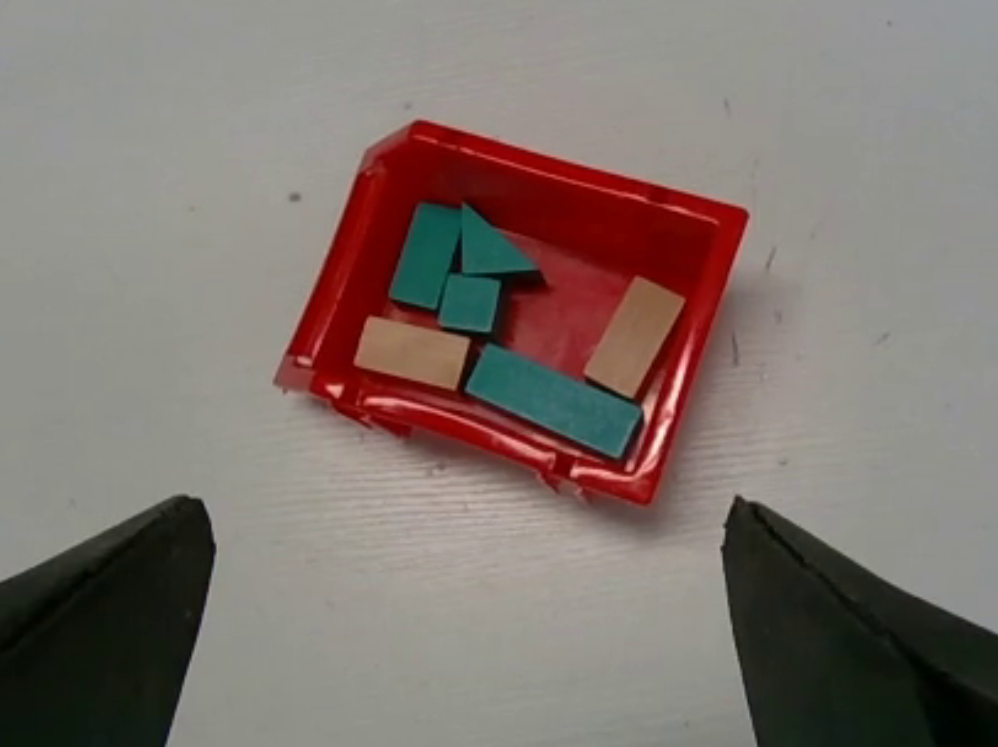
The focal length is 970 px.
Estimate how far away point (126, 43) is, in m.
0.517
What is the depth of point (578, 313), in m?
0.440
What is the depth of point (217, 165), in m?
0.495
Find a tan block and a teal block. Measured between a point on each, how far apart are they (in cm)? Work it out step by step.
Tan block: at (623, 357), depth ≈ 41.1 cm
Teal block: at (596, 418), depth ≈ 39.8 cm
Offset in the image plane ≈ 2.9 cm
Depth offset = 41.1 − 39.8 = 1.3 cm
Straight-line distance = √(offset in the image plane² + depth offset²) = √(2.9² + 1.3²) = 3.2 cm
